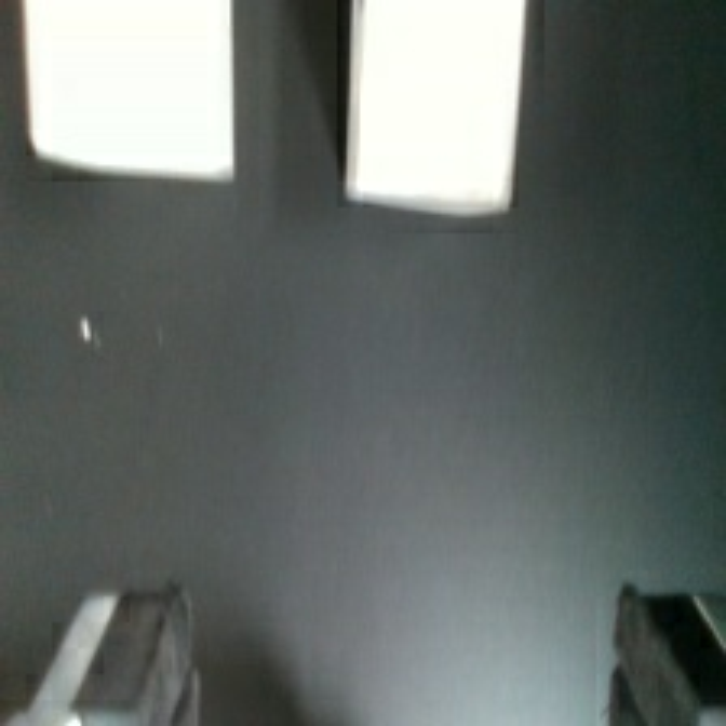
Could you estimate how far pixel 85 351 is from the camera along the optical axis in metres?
0.123

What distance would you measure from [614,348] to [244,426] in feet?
0.328

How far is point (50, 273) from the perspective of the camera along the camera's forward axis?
0.121 metres

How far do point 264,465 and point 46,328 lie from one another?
0.176 ft

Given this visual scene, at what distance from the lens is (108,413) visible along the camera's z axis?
124 mm

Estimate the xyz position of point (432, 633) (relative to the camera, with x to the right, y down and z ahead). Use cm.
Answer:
(1.7, 4.2, 13.8)

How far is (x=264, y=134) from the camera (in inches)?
4.94

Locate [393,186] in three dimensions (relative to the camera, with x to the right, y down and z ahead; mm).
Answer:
(5, -19, 102)

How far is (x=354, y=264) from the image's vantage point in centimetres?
13.0

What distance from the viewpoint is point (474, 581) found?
139 millimetres

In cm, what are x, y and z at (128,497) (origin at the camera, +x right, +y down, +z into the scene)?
(-5.9, 1.9, 12.5)

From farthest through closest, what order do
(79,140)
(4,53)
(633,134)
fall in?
(633,134) → (4,53) → (79,140)

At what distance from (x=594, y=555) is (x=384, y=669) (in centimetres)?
6.1

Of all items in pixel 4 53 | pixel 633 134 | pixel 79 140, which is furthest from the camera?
pixel 633 134

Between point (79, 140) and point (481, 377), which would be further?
point (481, 377)

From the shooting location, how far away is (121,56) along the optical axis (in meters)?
0.095

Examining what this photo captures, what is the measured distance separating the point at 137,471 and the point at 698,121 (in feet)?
0.512

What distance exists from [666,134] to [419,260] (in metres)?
0.070

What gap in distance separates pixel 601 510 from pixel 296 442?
85 millimetres

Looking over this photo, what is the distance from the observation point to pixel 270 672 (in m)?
0.132

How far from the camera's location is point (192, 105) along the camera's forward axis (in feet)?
0.319

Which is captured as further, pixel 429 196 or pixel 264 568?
pixel 264 568

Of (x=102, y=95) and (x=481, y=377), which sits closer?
(x=102, y=95)
